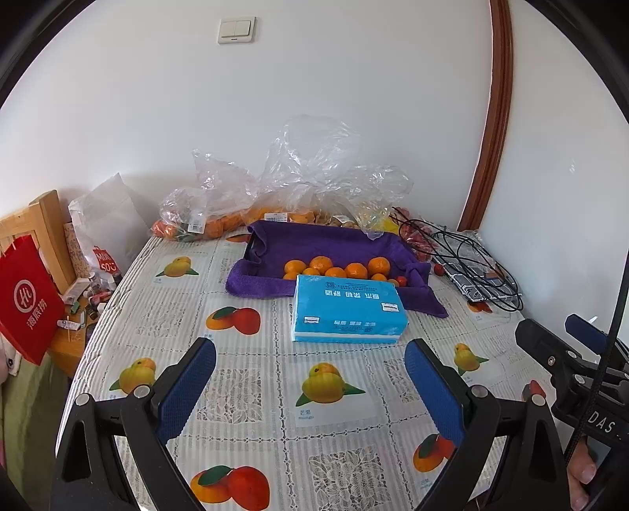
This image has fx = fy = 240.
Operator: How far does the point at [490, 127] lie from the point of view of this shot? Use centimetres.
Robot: 51.1 cm.
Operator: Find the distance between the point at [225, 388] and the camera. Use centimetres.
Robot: 25.5 cm.
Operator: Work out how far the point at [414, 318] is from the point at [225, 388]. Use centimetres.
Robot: 32.1 cm.
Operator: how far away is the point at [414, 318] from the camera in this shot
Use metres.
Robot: 0.390 m.
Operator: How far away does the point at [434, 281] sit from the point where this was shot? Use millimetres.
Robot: 487 mm.
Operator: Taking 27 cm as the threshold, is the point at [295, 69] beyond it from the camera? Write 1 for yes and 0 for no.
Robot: 1
